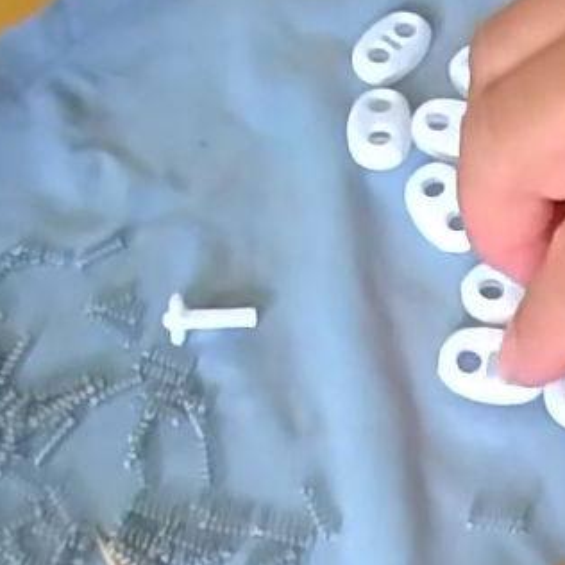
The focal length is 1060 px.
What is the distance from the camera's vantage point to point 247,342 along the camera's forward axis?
23.4 cm

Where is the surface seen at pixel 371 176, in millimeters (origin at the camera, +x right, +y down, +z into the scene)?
(20, -25, 245)

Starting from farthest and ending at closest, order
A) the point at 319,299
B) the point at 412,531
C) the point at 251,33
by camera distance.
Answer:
the point at 251,33 > the point at 319,299 > the point at 412,531

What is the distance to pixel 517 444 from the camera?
217 millimetres

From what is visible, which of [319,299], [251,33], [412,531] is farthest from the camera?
[251,33]

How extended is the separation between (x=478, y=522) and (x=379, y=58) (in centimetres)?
11.3

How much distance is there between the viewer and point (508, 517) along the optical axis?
21.2cm

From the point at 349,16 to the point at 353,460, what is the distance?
11.5 centimetres

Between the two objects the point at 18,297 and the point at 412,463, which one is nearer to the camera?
the point at 412,463

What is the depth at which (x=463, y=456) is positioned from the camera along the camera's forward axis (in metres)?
0.22

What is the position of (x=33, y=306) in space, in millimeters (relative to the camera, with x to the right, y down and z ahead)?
(-54, 5, 245)

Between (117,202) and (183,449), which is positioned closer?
(183,449)

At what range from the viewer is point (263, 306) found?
0.779 feet

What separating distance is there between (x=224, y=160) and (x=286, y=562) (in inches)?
3.73

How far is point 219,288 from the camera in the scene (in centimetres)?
24.0

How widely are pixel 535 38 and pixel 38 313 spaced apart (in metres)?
0.12

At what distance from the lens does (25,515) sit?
22.5cm

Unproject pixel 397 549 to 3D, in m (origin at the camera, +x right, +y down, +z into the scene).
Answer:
(0.022, 0.051, 0.208)

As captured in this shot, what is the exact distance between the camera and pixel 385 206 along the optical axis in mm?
242

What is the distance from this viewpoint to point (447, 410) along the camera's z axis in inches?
8.72

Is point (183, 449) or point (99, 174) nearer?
point (183, 449)

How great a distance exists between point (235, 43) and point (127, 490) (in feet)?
0.37
